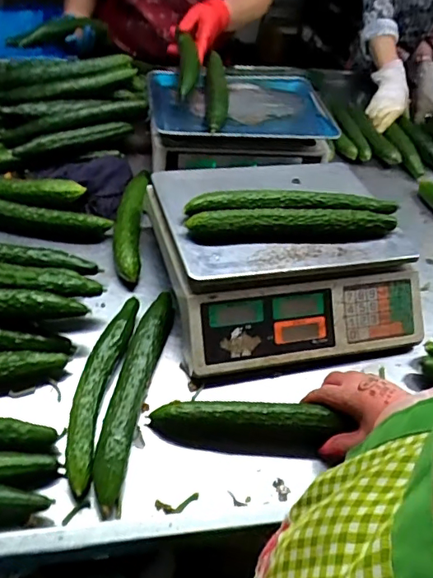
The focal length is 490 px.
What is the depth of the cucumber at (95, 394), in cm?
57.4
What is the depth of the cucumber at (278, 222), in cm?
64.1
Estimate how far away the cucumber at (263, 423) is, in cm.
54.9
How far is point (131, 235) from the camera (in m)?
0.737
